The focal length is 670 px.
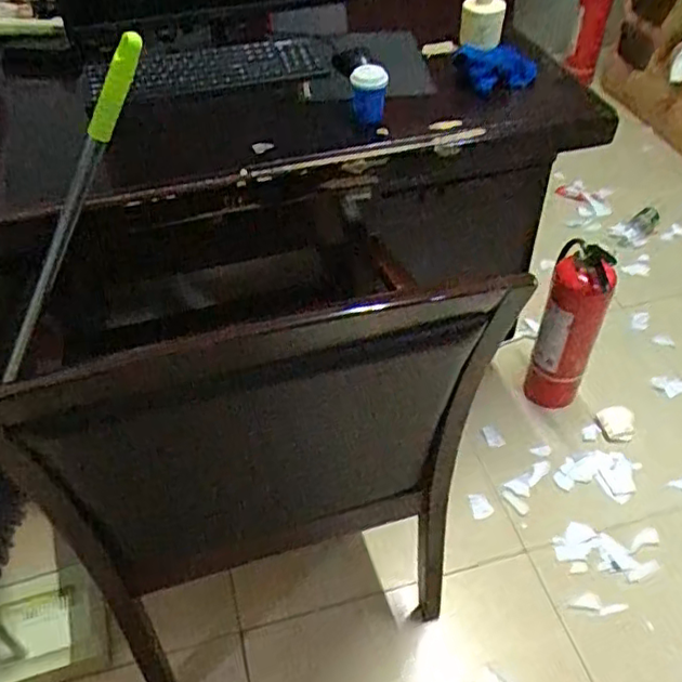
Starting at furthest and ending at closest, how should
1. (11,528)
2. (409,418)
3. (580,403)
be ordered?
(580,403), (11,528), (409,418)

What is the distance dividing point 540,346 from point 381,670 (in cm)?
74.2

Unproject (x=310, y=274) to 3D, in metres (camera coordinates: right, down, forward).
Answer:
(-0.059, -0.127, 1.272)

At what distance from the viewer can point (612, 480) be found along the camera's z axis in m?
1.43

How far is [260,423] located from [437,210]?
639mm

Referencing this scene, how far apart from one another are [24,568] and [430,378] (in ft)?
3.26

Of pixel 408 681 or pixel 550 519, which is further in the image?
pixel 550 519

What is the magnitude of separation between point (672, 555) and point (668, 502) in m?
0.12

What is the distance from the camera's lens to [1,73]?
1324mm

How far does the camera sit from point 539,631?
4.036 ft

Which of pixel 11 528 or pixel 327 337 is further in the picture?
pixel 11 528

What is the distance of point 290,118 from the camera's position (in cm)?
121.5

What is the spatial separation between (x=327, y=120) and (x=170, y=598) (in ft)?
3.06

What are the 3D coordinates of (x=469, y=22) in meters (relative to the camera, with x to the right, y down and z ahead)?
(0.230, -0.571, 1.195)

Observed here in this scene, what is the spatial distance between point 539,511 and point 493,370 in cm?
37.8

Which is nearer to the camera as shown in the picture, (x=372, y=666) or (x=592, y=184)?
(x=372, y=666)

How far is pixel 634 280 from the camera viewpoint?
187.2 cm

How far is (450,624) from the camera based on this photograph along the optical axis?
1.23 metres

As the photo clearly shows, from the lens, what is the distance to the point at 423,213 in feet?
3.96

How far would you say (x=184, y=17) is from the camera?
3.632 feet

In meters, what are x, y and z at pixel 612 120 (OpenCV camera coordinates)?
(0.460, -0.374, 1.133)

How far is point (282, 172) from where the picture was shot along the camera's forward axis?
1.01m

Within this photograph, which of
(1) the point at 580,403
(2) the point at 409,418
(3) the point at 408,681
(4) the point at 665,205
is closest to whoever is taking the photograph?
(2) the point at 409,418
